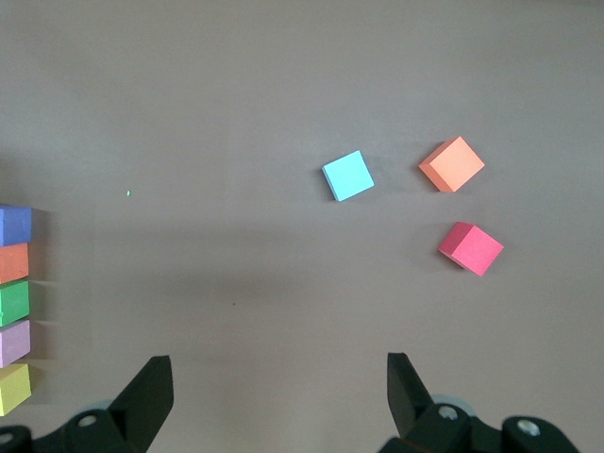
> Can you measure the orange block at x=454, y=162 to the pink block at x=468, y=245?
0.132 m
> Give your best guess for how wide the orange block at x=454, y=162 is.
0.073 m
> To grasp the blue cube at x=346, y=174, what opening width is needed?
0.062 m
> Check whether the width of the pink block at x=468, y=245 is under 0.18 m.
yes
